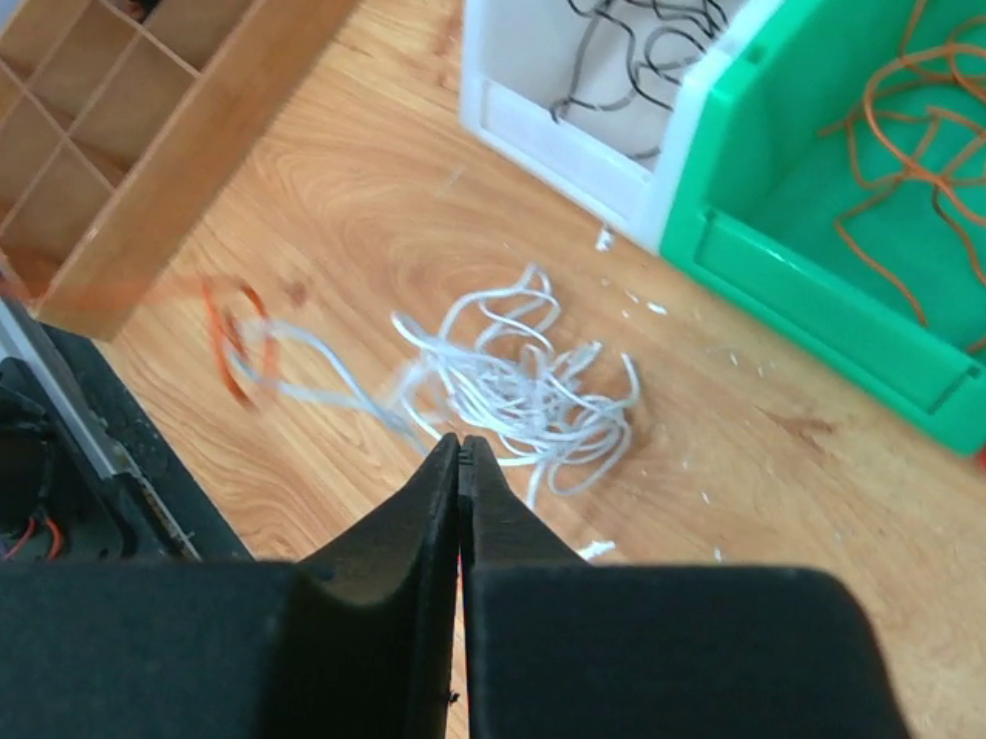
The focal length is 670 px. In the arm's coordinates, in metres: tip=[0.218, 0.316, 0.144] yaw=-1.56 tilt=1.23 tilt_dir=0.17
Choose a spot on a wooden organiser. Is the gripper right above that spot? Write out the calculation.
Wooden organiser: pixel (108, 116)
Where the gripper would land: (613, 516)
Offset right in the picture: about -0.308 m
Offset up in the picture: about 0.264 m
Picture right, in the arm's axes = (cos(yaw), sin(yaw)) = (cos(-1.56), sin(-1.56)) = (0.011, -1.000)
Picture up, in the arm's axes = (-sin(yaw), cos(yaw)) = (1.000, 0.011)
Move = offset right * picture right + offset up * picture up = -0.308 * (0.011, -1.000) + 0.264 * (1.000, 0.011) = (0.261, 0.311) m
Target = tip + move = (0.218, 0.316) + (0.261, 0.311) = (0.479, 0.627) m
Distance to move = sqrt(0.261^2 + 0.311^2) = 0.406 m
Lined up (within 0.02 m)? 0.406 >= 0.02, so no
